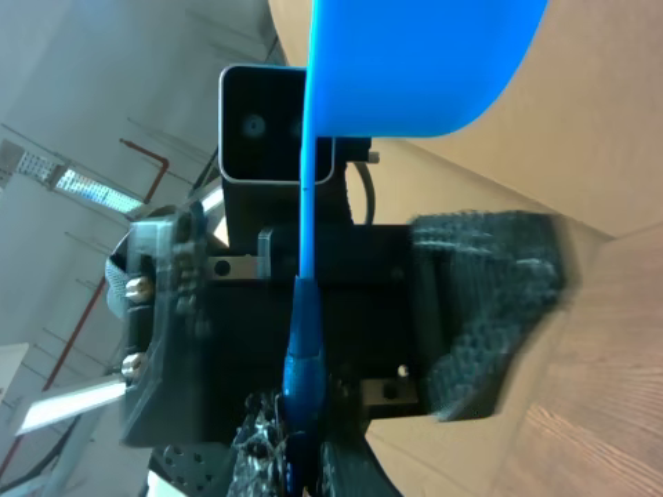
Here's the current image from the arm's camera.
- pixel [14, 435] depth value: 350.2 cm
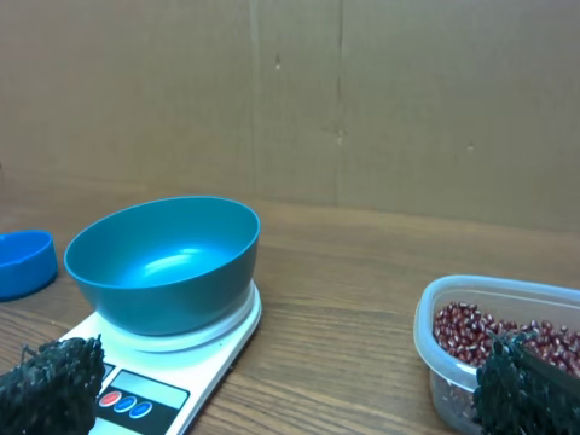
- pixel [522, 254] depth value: 49.7 cm
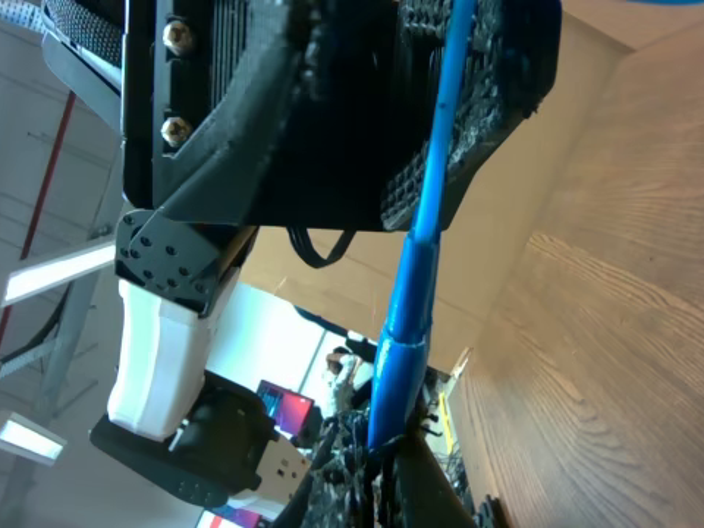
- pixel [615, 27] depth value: 71.3 cm
